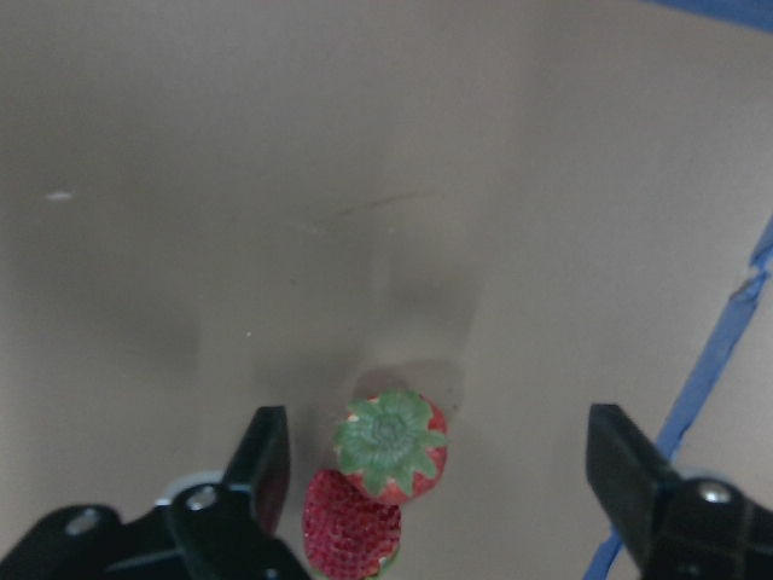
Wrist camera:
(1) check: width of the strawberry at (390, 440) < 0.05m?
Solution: Yes
